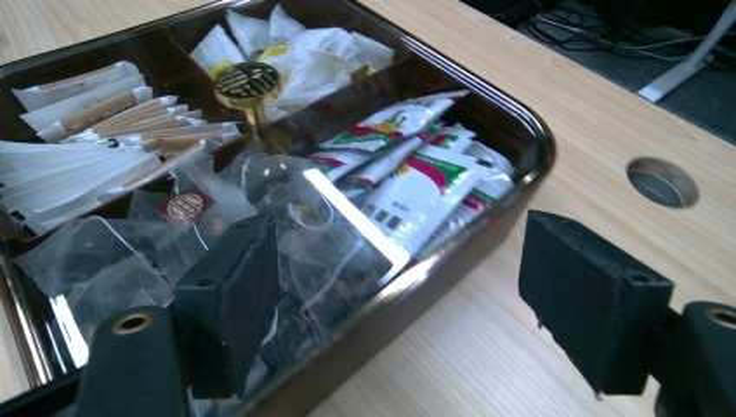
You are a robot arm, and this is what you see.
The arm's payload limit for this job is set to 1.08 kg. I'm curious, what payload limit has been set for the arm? The payload limit is set to 1.08 kg.
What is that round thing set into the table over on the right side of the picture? A round hole in the tabletop
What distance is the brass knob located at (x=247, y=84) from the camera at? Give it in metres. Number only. 0.187
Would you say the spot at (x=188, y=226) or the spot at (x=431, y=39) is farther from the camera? spot at (x=431, y=39)
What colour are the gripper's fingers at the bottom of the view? The gripper's fingers are black.
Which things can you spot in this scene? Divided tray, paper sticks, clear bags, shiny packets, gold knob, table, gripper fingers, cables
